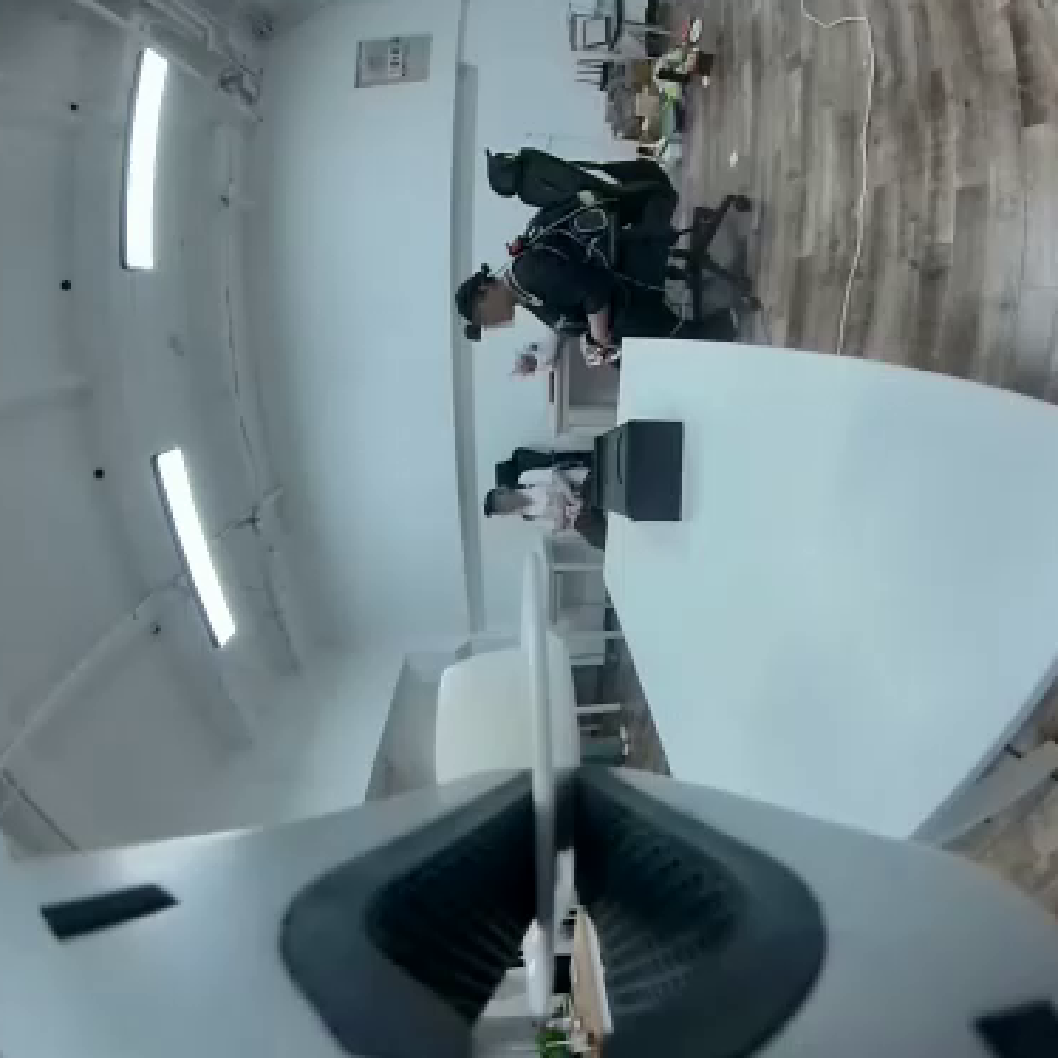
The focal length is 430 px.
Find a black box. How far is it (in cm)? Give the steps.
Location: (643, 454)
Opposite edges: (637, 420), (637, 519)
Size in pixels = 519 - 420 = 99 px
True size ~ 12.8 cm
Distance = focal length * true size / size in pixels = 430 * 12.8 / 99 = 55.6 cm
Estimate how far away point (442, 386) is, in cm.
289.4
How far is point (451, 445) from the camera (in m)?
3.10
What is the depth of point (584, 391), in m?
3.06
